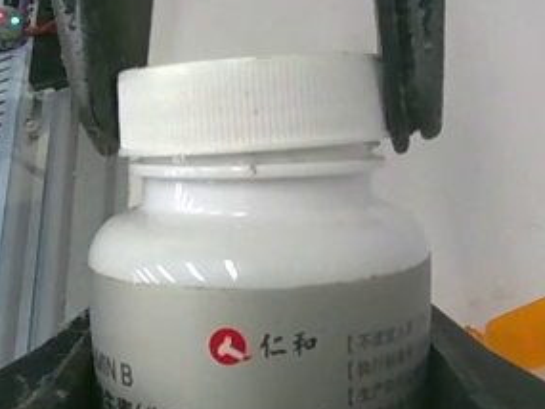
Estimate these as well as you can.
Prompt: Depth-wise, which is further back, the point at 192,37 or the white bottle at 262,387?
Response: The point at 192,37 is the farther one.

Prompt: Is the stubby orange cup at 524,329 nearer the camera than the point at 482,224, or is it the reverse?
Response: The stubby orange cup at 524,329 is closer.

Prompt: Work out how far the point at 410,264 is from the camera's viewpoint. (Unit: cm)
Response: It's roughly 9.9cm from the lens.

